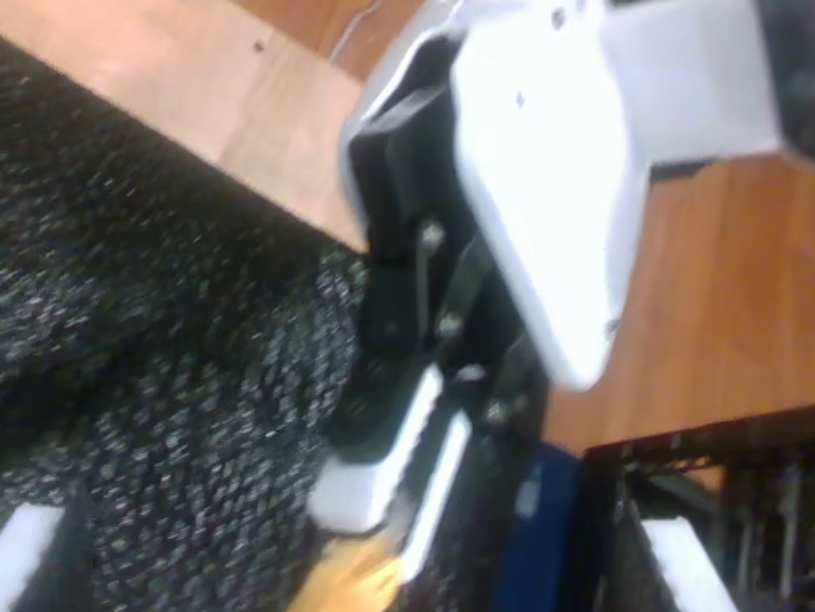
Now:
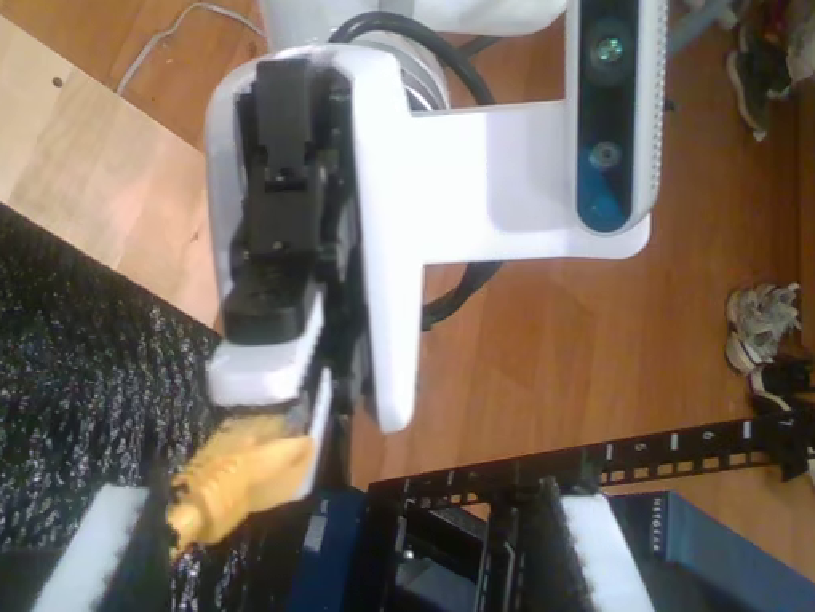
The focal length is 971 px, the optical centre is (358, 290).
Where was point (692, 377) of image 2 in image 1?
out of view
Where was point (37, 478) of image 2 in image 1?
[248, 429]
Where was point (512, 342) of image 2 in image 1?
[742, 313]
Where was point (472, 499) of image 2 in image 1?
[700, 464]
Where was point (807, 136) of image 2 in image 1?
out of view
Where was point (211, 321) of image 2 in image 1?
hidden
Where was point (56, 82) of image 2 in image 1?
[257, 47]
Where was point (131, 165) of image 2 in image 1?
[332, 126]
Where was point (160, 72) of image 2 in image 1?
[364, 49]
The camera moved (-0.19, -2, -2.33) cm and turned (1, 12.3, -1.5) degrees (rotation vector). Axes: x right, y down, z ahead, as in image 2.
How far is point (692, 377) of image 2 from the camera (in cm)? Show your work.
Match in image 1: out of view, so can't triangulate
Depth by eye ~ 294.0 cm
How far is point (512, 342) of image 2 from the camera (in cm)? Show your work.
Match in image 1: (742, 313)
Lens distortion: small
With the camera's turn undone = (742, 313) rotated by (-1, -12.3, 1.5) degrees = (516, 335)
Disparity in y = 335 - 342 = -7 px, too small to triangulate
Depth by eye ~ 236.0 cm
